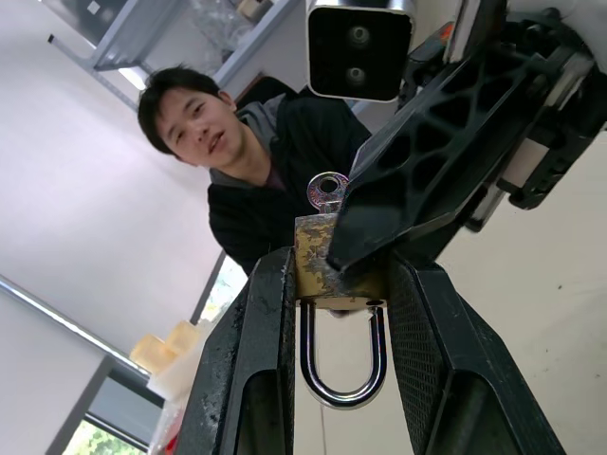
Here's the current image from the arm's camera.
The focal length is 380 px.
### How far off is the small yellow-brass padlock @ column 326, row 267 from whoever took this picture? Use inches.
3.6 inches.

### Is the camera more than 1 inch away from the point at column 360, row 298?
Yes.

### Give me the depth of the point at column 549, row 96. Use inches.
4.1 inches.

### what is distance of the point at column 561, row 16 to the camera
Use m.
0.103 meters.

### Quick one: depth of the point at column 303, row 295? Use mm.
89 millimeters.

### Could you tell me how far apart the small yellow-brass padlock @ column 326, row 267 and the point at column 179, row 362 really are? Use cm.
65.3 centimeters.

